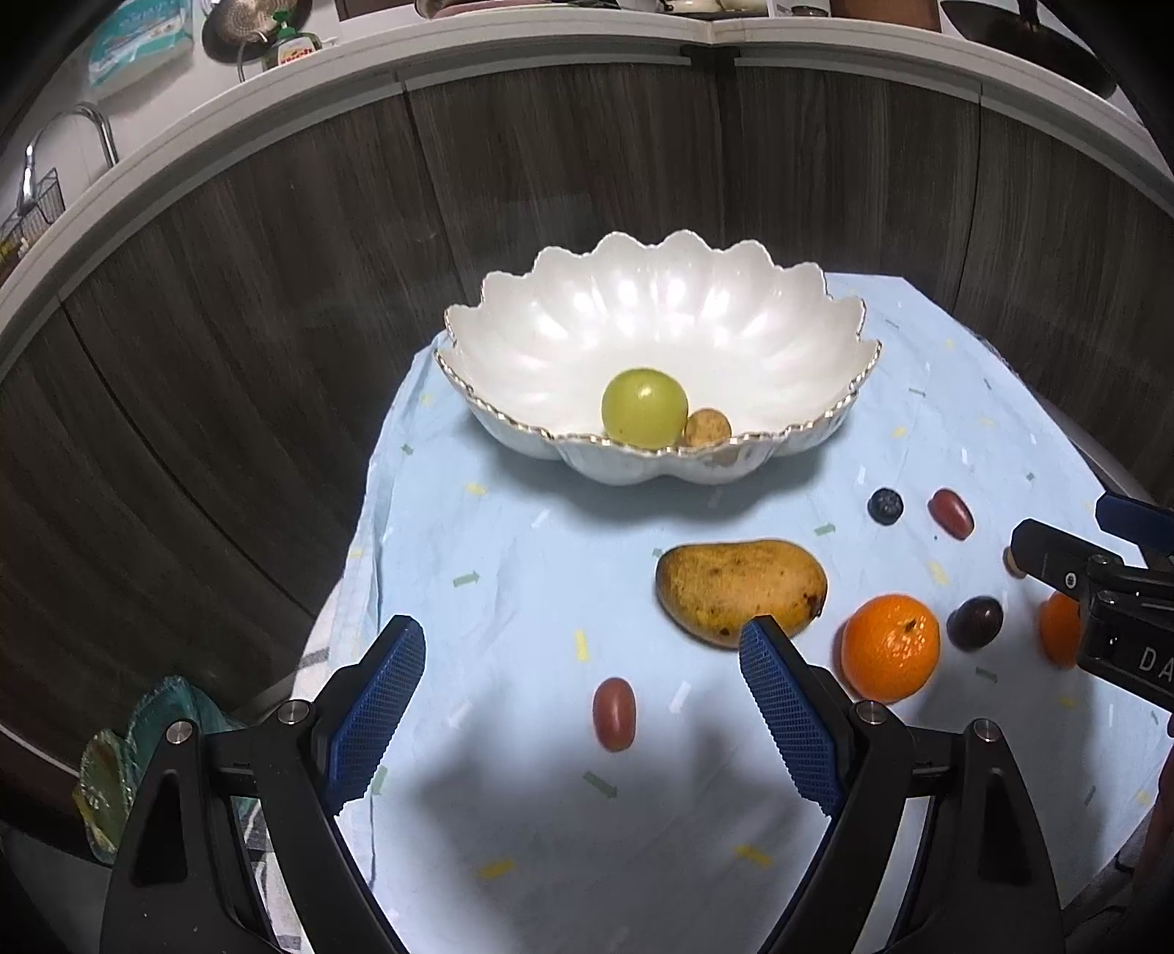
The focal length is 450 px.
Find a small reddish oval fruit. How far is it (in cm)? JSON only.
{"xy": [613, 707], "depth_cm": 16.4}
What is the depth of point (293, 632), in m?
0.564
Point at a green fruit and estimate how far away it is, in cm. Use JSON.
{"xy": [646, 405], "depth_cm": 22.8}
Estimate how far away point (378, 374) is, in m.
0.450
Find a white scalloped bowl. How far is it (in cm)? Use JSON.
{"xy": [756, 339], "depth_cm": 32.1}
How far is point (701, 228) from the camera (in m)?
0.584
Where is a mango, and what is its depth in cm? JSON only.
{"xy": [711, 588], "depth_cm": 17.5}
